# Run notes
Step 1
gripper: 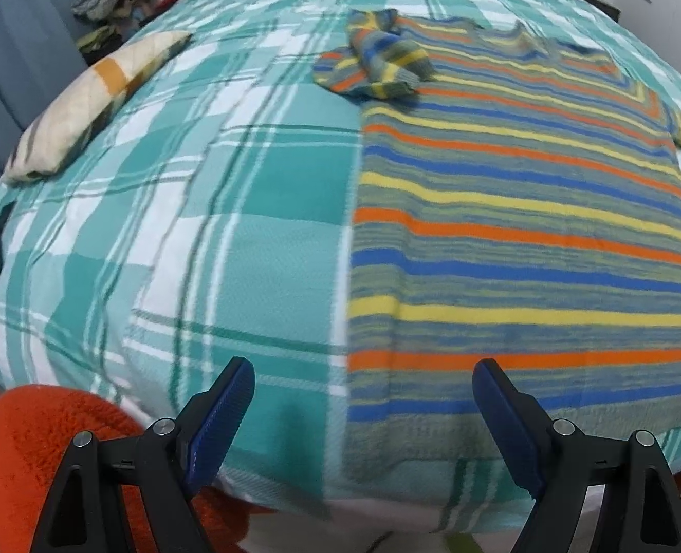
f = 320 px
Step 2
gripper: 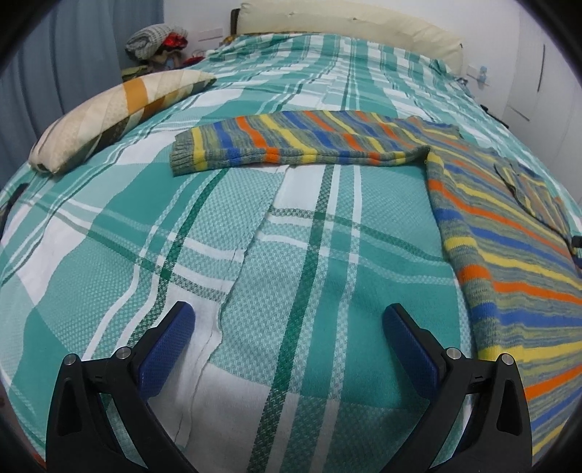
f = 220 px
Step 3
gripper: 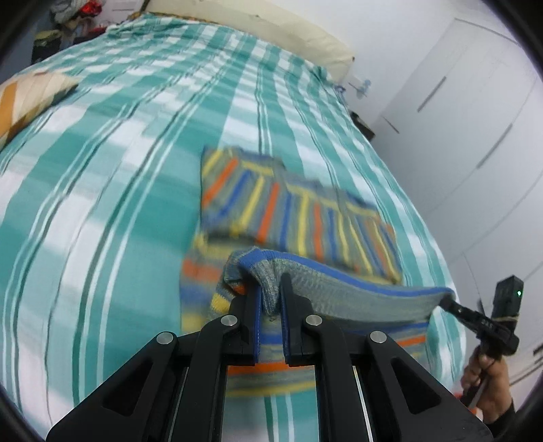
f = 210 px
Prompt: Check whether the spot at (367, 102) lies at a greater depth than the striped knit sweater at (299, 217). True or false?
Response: True.

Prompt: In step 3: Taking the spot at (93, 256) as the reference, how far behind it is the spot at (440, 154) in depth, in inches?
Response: Approximately 37 inches.

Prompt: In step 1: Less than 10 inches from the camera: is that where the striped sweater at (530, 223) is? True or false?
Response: True.

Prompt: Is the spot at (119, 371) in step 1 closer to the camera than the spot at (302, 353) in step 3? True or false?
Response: False.

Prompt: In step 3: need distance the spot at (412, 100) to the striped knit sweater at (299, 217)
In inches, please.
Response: Approximately 78 inches.

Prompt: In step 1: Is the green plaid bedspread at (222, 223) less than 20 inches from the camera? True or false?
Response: True.

